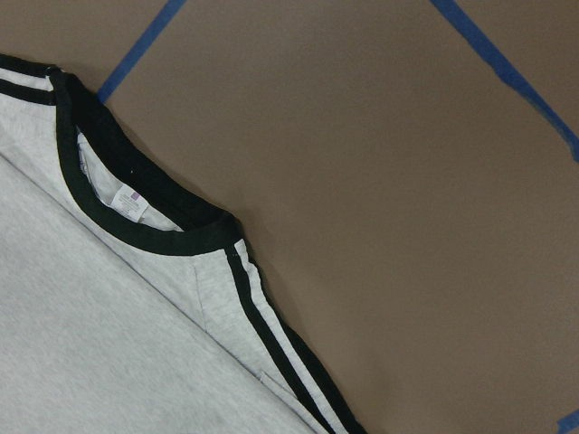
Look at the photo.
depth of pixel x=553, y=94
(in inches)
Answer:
I'd say 9.9 in.
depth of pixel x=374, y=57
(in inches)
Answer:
I'd say 10.6 in.
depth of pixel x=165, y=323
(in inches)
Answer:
I'd say 13.3 in.
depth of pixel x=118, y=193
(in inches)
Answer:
I'd say 12.9 in.
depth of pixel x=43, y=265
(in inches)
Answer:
I'd say 14.1 in.
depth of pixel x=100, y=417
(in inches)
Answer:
I'd say 14.6 in.
